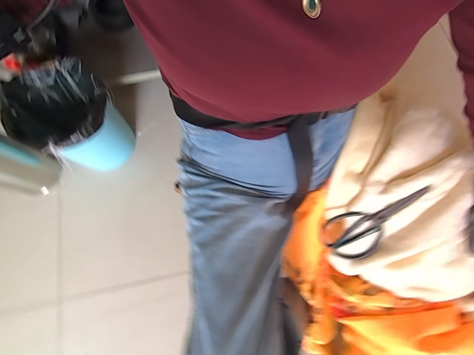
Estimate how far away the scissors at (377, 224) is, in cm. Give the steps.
Edges: (322, 225), (426, 192)
True size parallel to the image plane ≈ 18.9 cm
Size in pixels = √((426 - 322)² + (225 - 192)²) = 109 px
Focal length ≈ 240 px
Depth = focal length × true size / size in pixels = 240 × 18.9 / 109 = 41.6 cm
